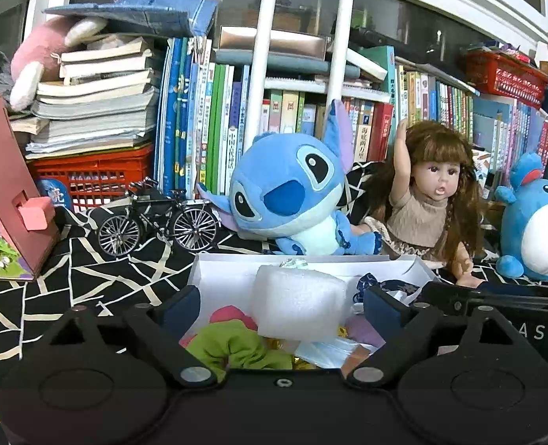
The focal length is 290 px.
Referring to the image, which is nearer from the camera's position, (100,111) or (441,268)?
(100,111)

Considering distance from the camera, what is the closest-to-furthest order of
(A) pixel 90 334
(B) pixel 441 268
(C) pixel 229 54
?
(A) pixel 90 334, (C) pixel 229 54, (B) pixel 441 268

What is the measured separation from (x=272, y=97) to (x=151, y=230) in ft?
0.86

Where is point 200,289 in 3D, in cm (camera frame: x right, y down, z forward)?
(-8.6, 7.8, 32.9)

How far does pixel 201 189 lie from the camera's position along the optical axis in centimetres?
40.6

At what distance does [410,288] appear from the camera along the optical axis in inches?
12.43

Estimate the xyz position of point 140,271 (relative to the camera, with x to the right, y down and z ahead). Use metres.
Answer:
(-0.171, 0.063, 0.348)

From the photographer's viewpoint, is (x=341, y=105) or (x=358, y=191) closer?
(x=341, y=105)

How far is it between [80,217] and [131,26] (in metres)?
0.29

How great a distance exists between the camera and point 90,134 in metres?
0.33

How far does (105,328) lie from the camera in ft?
0.26

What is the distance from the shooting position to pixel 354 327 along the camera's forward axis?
0.26 metres

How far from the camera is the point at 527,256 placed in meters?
0.36

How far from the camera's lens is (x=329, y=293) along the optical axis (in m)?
0.21

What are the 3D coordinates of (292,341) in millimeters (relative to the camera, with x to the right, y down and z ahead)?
(14, 91, 213)

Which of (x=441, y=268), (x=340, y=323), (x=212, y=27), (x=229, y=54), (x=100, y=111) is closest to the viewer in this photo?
(x=340, y=323)

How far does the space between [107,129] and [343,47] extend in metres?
0.35

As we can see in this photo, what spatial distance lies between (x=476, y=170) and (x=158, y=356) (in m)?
0.44

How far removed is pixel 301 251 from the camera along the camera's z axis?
36.7 centimetres

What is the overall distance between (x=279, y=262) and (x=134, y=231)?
0.677 ft

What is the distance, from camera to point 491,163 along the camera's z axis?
1.546 ft

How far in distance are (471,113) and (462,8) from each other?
12.15 inches

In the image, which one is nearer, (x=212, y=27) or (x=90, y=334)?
(x=90, y=334)
